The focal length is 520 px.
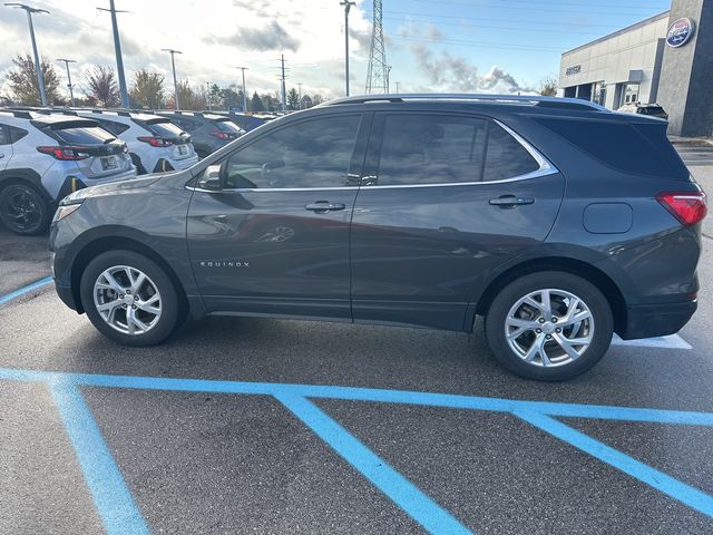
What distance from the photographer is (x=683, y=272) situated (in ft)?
10.6

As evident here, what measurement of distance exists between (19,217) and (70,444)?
6.09 m

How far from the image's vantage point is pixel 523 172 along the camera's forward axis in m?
3.27

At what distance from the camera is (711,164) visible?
1764cm

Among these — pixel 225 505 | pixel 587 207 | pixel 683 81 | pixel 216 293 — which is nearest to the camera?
pixel 225 505

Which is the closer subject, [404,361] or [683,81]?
[404,361]

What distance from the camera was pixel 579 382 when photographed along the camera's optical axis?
3527mm

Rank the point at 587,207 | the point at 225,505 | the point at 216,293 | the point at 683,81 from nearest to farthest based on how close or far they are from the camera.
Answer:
the point at 225,505 → the point at 587,207 → the point at 216,293 → the point at 683,81

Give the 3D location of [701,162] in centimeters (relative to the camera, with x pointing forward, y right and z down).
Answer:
(1848, 1215, -371)

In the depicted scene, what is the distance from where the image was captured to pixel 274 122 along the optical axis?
3568 millimetres

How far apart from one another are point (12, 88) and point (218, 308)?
46806 mm

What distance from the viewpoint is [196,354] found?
392 centimetres

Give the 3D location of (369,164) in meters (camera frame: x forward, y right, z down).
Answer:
(3.44, 0.08, -0.67)

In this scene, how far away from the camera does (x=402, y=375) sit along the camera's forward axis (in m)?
3.63

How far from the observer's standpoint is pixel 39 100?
38.9 meters

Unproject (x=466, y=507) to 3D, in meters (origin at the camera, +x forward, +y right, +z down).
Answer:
(2.39, 0.50, 1.09)

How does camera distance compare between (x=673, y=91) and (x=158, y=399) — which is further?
(x=673, y=91)

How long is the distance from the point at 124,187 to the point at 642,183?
3509 millimetres

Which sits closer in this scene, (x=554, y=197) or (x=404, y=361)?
(x=554, y=197)

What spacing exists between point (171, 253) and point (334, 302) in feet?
4.01

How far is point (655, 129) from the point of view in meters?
3.22

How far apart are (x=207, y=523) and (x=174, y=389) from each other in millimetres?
1282

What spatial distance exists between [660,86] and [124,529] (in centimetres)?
3888
